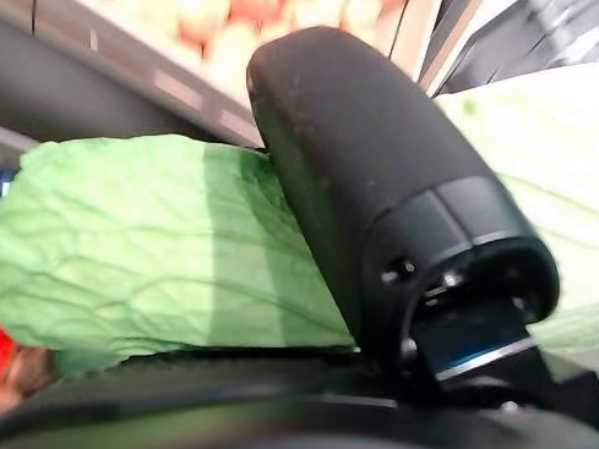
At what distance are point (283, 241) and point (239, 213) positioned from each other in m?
0.013

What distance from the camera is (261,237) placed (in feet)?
0.290

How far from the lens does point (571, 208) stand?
97mm

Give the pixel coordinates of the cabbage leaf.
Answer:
(142, 248)

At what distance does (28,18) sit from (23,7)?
0.054 ft

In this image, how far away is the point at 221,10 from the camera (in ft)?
1.402

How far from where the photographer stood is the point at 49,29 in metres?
0.363

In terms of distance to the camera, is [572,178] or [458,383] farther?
[572,178]

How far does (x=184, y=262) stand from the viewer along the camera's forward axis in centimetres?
8.9

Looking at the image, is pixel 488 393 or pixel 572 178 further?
pixel 572 178

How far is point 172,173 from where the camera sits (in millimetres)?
96

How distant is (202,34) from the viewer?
1.347 feet

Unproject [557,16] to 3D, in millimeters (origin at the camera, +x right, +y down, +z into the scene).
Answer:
(946, -765, 1387)

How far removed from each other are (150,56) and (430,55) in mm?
411

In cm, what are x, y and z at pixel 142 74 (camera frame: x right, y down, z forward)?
(-16.9, -16.2, 40.1)

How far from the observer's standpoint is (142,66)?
15.26 inches

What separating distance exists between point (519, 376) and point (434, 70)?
595mm
